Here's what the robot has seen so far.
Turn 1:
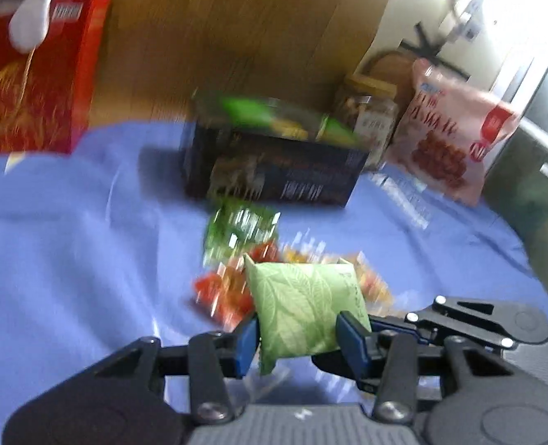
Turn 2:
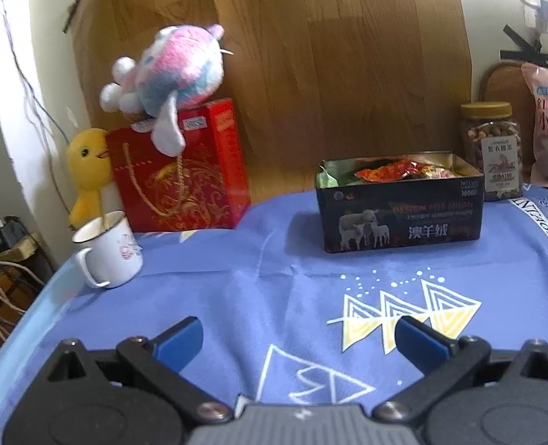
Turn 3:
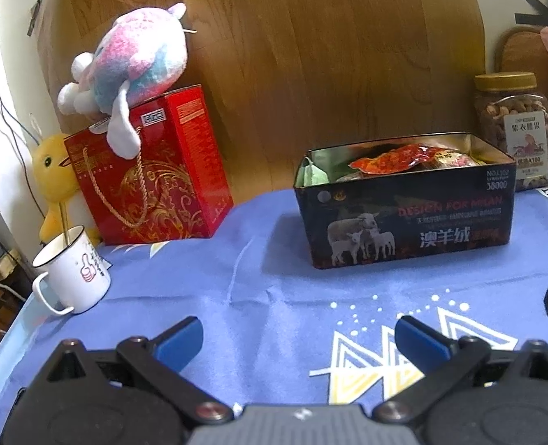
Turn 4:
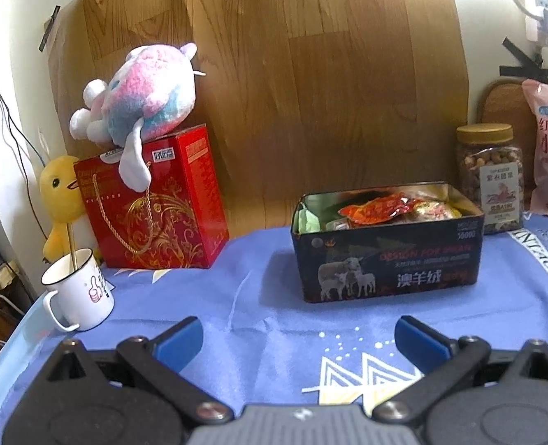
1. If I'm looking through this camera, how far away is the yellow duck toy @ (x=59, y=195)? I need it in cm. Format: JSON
{"value_cm": 41.6}
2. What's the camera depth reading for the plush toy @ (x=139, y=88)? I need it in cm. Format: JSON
{"value_cm": 32.8}
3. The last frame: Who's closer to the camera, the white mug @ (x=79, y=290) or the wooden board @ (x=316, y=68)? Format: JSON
{"value": "white mug"}
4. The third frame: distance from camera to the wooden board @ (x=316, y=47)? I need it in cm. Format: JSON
{"value_cm": 36.6}
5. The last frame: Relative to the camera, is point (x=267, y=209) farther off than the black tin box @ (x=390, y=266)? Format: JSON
{"value": true}
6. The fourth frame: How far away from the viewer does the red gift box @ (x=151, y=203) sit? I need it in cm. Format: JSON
{"value_cm": 40.8}
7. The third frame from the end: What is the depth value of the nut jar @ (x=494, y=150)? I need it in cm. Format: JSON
{"value_cm": 36.4}
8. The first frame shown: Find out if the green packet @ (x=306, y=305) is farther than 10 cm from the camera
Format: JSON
{"value": true}
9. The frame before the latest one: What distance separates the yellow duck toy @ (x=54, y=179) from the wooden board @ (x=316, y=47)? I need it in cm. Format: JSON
{"value_cm": 43.2}
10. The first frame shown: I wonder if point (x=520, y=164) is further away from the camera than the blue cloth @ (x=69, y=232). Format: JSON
{"value": true}
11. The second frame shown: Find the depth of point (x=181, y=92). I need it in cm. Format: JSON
{"value_cm": 38.4}
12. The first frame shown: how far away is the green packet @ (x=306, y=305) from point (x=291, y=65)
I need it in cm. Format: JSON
{"value_cm": 42.6}
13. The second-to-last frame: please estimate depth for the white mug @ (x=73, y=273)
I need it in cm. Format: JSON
{"value_cm": 30.6}
